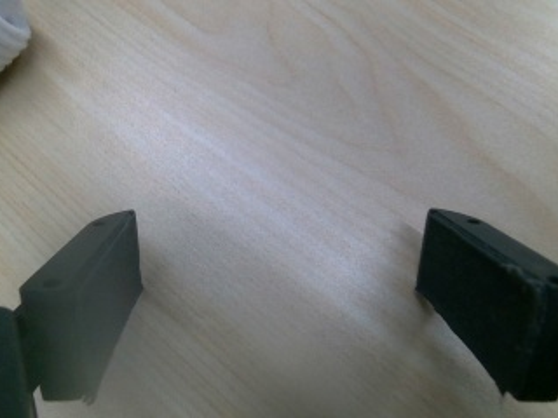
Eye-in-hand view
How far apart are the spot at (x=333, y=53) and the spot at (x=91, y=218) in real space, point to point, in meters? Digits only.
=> 0.092
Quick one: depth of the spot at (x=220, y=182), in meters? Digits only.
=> 0.112
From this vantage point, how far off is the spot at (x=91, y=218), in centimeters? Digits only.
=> 10.7
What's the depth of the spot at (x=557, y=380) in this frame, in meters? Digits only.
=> 0.066
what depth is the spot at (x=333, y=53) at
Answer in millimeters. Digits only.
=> 124
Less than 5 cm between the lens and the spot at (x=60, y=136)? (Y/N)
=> N.
